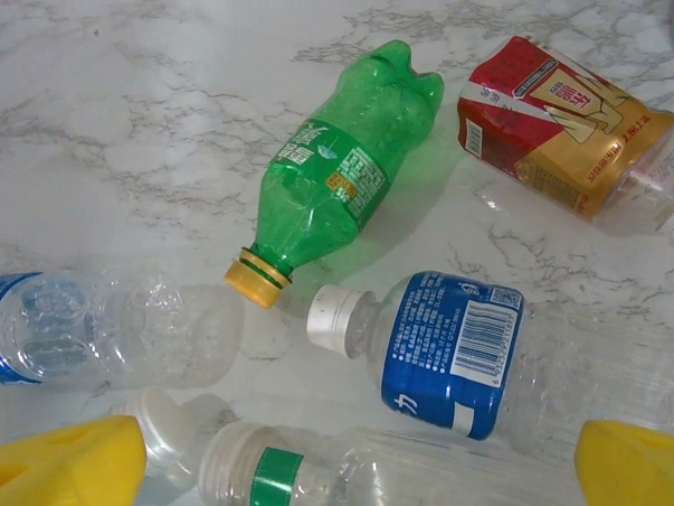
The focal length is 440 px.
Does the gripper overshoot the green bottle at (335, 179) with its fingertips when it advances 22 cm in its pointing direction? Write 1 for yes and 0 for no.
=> 1
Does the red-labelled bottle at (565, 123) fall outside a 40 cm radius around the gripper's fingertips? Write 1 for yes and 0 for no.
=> 0
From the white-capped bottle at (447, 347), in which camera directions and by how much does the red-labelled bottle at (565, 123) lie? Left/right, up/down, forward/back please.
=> 6.2 cm right, 9.6 cm up, 3.8 cm forward
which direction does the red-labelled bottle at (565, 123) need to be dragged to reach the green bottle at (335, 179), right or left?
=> left
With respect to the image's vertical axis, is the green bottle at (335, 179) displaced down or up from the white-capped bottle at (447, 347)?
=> up
